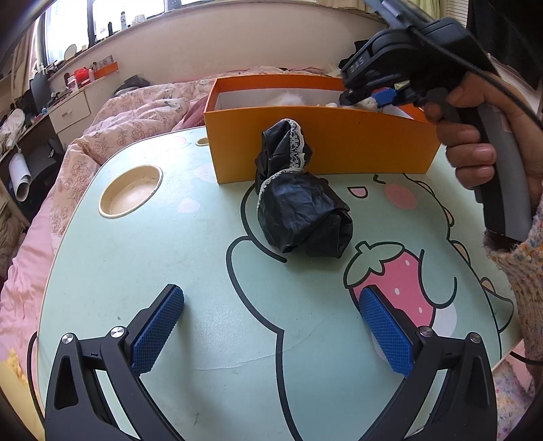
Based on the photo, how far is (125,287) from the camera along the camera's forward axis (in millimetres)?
112

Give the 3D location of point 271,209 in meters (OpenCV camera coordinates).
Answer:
(0.001, -0.009, 0.115)

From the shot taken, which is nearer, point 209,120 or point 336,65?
point 209,120

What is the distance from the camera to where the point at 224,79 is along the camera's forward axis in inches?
7.90

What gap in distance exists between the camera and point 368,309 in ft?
0.312

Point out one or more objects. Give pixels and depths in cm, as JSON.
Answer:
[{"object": "mint cartoon lap desk", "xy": [169, 254], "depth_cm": 12.9}]

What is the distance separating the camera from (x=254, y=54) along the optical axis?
0.969 meters

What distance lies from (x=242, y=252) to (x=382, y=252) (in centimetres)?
9.6

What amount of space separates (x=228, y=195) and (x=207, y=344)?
11.2cm

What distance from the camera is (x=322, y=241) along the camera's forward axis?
109 millimetres

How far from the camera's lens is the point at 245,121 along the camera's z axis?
137 mm

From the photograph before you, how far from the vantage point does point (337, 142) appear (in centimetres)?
15.8

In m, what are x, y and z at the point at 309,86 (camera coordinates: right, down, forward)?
(0.049, -0.178, 0.218)

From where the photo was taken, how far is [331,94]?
224mm

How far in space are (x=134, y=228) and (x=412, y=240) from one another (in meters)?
0.222

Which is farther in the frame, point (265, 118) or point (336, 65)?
point (336, 65)

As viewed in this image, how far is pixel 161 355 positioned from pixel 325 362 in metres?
0.088

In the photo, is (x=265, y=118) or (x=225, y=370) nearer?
(x=225, y=370)
